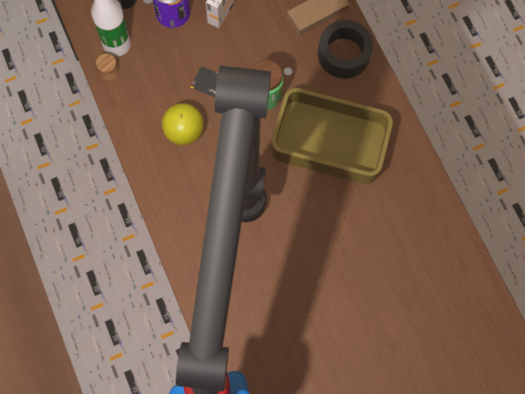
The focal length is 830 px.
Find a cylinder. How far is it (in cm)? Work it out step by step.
Position in the image: (107, 66)
Edge pixels: (103, 54), (111, 79)
Size in the image = √((111 - 103)² + (79 - 54)²) = 26 px
Physical size ≈ 5.3 cm
Depth = focal length × physical size / size in the image = 830 × 5.3 / 26 = 169.2 cm
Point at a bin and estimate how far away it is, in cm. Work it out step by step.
Position in the image: (331, 135)
Edge pixels: (321, 172), (341, 99)
Size in the image = √((341 - 321)² + (172 - 99)²) = 76 px
Physical size ≈ 15.4 cm
Depth = focal length × physical size / size in the image = 830 × 15.4 / 76 = 168.2 cm
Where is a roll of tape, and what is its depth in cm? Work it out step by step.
Position in the image: (350, 34)
Edge pixels: (338, 77), (352, 21)
Size in the image = √((352 - 338)² + (77 - 21)²) = 58 px
Physical size ≈ 12.2 cm
Depth = focal length × physical size / size in the image = 830 × 12.2 / 58 = 174.6 cm
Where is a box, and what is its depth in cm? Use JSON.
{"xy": [315, 13], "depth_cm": 177.6}
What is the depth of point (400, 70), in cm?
257.1
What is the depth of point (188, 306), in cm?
161.0
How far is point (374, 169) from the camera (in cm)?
169.8
